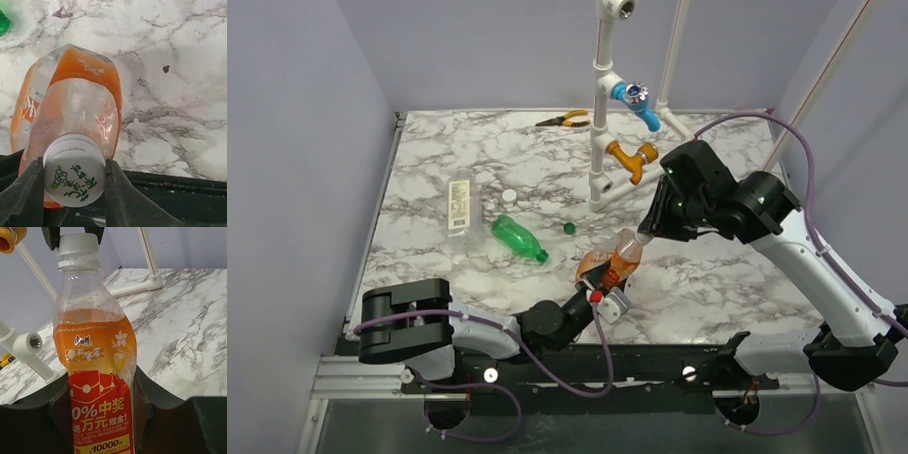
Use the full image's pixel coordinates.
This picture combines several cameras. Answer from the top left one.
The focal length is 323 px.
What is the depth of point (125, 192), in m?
0.102
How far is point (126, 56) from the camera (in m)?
0.394
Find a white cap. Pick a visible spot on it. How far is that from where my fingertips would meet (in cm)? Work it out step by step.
Where the fingertips would meet: pixel (77, 170), depth: about 14.9 cm
White cap: pixel (74, 174), depth: about 14.5 cm
Forward = object depth - fingertip depth = 14.5 - 14.9 = -0.4 cm
Right of the fingertips: about -0.1 cm
Down from the fingertips: about 0.2 cm
Total distance = sqrt(forward^2 + right^2 + down^2) = sqrt((-0.4)^2 + (-0.1)^2 + 0.2^2) = 0.5 cm
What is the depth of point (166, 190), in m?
0.435
